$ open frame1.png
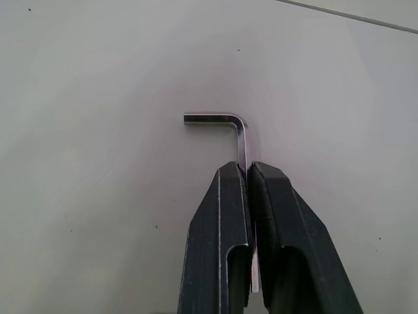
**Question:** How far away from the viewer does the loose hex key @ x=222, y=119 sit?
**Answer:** Maybe 0.115 metres.

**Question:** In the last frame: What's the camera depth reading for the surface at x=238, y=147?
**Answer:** It's roughly 0.110 metres from the lens.

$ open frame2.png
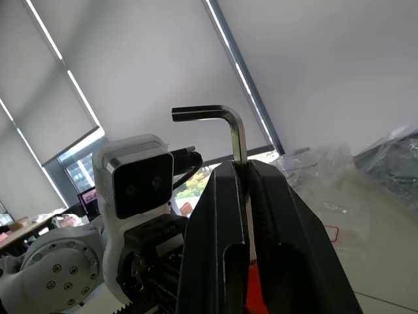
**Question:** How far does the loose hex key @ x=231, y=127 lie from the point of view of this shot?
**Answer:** The loose hex key @ x=231, y=127 sits about 0.099 metres away.

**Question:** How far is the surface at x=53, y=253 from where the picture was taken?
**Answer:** Looks like 0.197 metres.

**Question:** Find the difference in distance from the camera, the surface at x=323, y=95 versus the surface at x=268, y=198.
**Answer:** Depth difference is 0.745 metres.

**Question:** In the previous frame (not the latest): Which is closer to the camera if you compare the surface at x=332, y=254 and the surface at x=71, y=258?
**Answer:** Pretty sure it's the surface at x=332, y=254.

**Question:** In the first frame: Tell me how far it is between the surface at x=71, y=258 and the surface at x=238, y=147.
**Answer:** Approximately 0.078 metres.

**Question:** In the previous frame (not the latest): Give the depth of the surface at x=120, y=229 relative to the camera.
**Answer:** Depth: 0.099 metres.

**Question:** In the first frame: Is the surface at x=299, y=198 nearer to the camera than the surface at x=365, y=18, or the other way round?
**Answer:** Going with the surface at x=299, y=198.

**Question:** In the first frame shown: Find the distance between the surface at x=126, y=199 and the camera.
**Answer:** Its depth is about 0.104 metres.

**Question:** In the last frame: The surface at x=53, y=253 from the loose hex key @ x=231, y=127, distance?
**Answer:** Straight line: 0.182 metres.

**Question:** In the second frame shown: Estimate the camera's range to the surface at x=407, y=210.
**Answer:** 0.378 metres from the camera.

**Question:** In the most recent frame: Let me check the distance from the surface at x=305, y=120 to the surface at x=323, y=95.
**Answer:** It comes to 0.106 metres.

